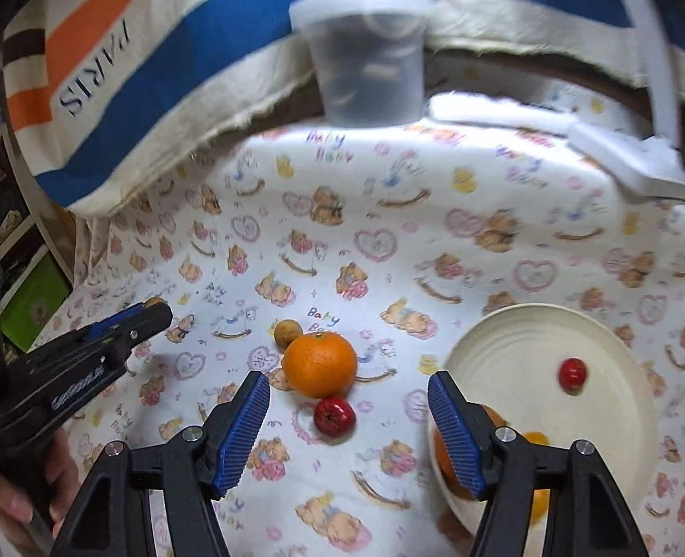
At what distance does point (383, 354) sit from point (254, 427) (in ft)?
0.46

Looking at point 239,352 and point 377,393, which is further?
point 239,352

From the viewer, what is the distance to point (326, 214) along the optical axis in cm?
23.3

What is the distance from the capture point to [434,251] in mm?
216

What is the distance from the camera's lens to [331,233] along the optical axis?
0.803ft

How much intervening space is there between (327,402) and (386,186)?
14.8cm

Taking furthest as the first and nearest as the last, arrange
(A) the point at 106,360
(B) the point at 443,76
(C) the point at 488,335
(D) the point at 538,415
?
(B) the point at 443,76 > (C) the point at 488,335 > (D) the point at 538,415 > (A) the point at 106,360

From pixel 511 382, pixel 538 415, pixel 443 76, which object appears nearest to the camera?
pixel 538 415

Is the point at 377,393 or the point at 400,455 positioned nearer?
the point at 400,455

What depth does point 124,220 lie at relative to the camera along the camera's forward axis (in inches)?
13.65

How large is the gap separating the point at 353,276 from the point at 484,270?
0.369 ft

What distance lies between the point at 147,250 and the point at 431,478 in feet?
1.42

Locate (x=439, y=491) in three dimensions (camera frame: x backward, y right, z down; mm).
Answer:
(-134, 58, 127)

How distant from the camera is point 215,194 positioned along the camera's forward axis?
0.854ft

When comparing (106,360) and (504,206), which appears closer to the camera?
(106,360)

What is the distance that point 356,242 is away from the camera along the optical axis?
0.791ft

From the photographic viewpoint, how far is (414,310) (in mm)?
241

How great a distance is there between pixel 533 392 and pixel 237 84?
313mm

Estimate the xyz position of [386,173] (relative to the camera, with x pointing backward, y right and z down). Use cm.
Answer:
(-18.8, 2.9, -7.1)

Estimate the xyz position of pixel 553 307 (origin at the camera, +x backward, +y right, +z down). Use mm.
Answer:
(-191, 171, 21)

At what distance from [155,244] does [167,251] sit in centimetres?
2.7

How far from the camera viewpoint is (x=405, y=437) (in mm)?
165

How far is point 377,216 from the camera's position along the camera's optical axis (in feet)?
0.71
